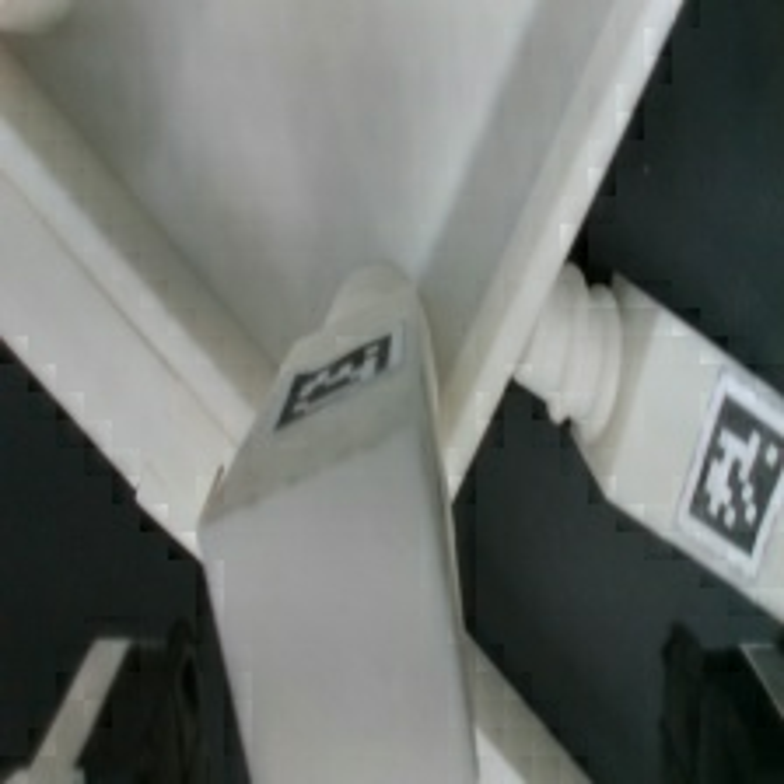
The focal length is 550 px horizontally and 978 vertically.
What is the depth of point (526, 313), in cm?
13.9
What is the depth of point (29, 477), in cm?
17.4
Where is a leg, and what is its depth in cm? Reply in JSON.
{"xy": [334, 526], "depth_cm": 7.2}
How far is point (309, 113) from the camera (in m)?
0.155
